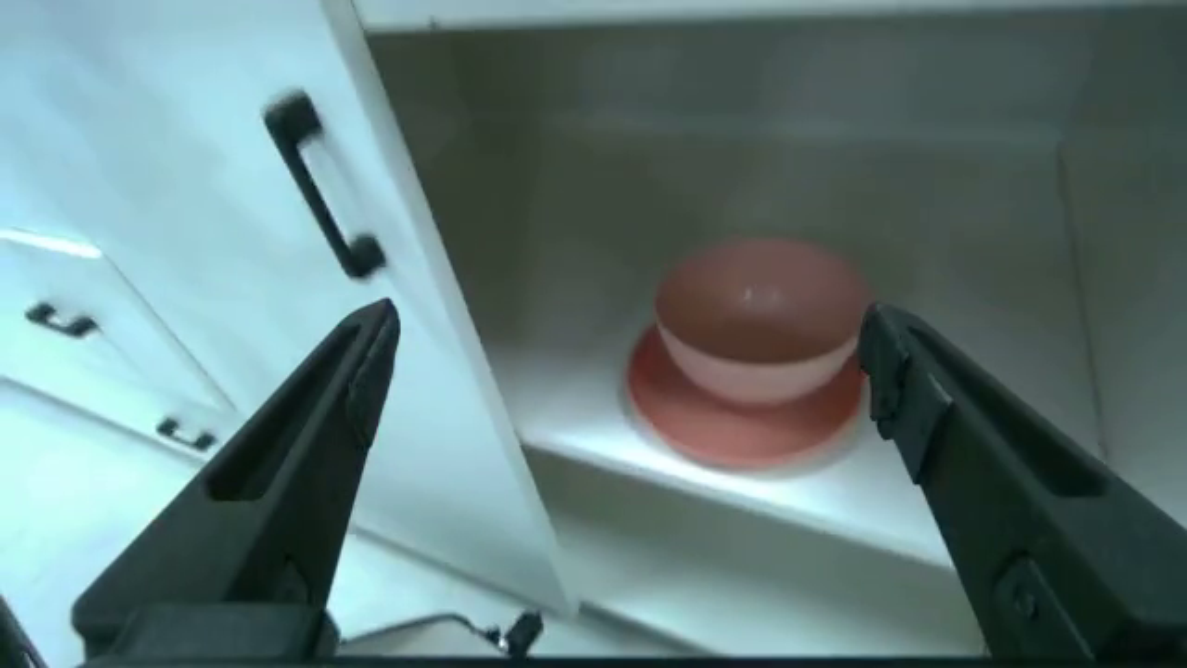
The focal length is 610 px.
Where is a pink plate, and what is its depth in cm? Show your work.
Location: (735, 436)
Endpoints: (629, 387), (847, 422)
Span in the image = √((847 − 629)² + (422 − 387)²) = 221 px
True span ≈ 14.4 cm
Distance from the camera = focal length × true span / span in the image = 610 × 14.4 / 221 = 39.7 cm
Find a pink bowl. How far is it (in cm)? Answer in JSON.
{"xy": [765, 299], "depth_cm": 45.6}
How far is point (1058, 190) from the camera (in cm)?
50.2
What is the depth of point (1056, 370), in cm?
39.0
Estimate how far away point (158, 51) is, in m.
0.308
